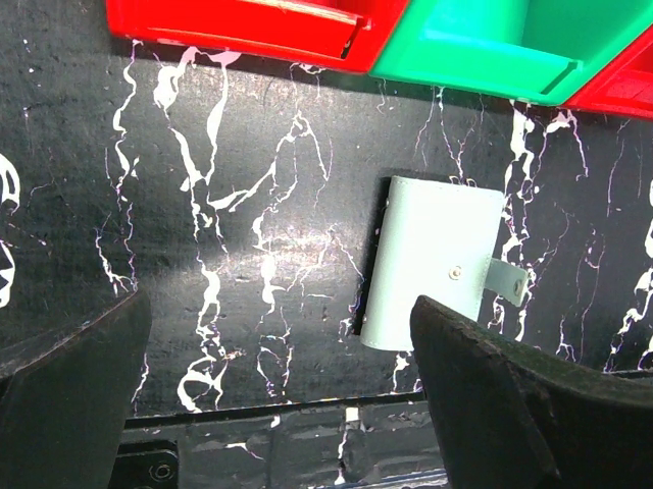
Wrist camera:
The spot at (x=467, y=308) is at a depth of 11 inches.
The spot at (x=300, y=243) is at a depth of 10 inches.
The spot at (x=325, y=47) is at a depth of 8 inches.
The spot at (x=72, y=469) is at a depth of 4 inches.
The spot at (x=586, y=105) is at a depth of 11 inches.
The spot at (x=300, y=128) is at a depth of 10 inches.
